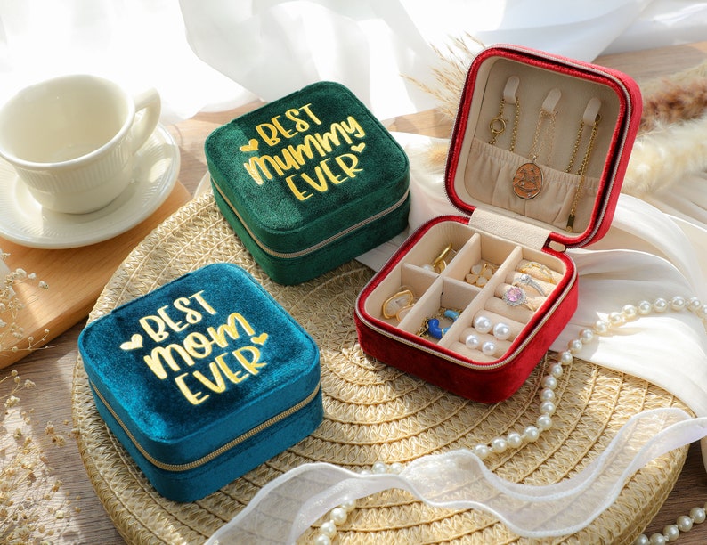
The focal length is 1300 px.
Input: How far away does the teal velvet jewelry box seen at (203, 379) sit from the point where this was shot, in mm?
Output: roughly 606 millimetres
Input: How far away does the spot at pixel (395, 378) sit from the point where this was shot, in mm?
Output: roughly 665 millimetres
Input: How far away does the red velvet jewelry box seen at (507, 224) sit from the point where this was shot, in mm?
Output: roughly 691 millimetres
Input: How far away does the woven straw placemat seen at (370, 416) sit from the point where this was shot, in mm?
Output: roughly 652 millimetres
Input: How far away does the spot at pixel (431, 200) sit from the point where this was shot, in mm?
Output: roughly 727 millimetres
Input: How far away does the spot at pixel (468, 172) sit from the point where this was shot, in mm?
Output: roughly 712 millimetres
